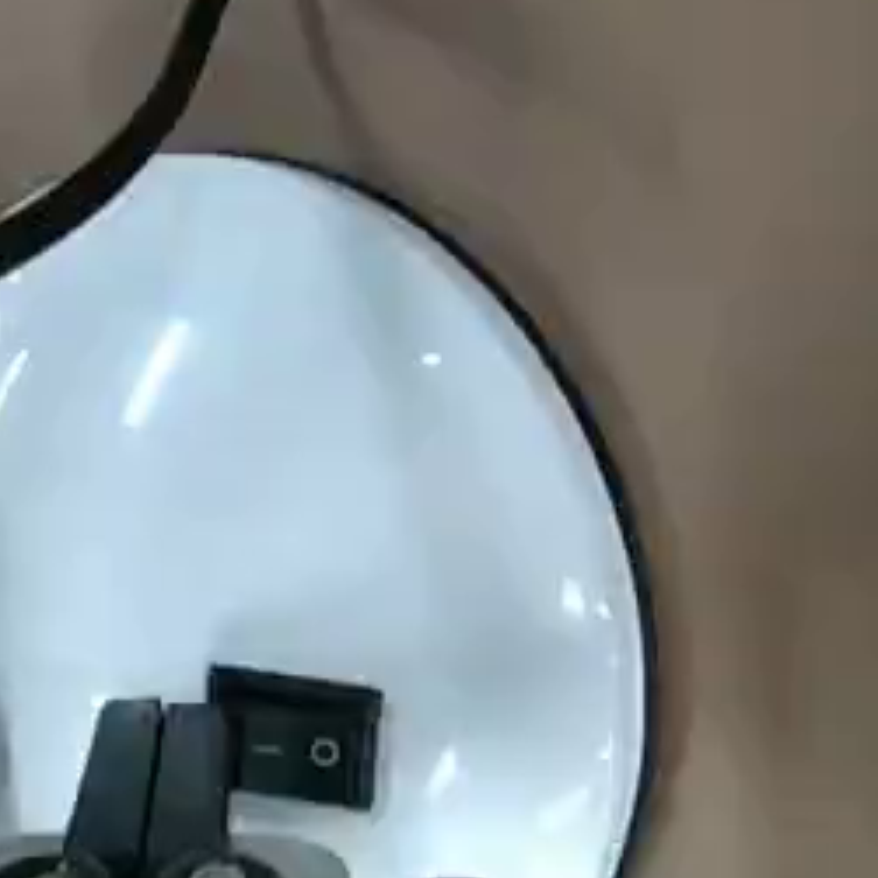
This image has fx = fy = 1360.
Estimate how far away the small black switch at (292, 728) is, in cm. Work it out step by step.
Actual size ≈ 1.5 cm
Edges: (283, 797), (300, 679)
Size in the image = sqrt((300 - 283)^2 + (797 - 679)^2) = 119 px
Depth = focal length * actual size / size in the image = 1360 * 1.5 / 119 = 17.1 cm
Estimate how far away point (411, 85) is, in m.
0.19
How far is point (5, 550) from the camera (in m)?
0.21
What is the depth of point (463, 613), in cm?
17.0
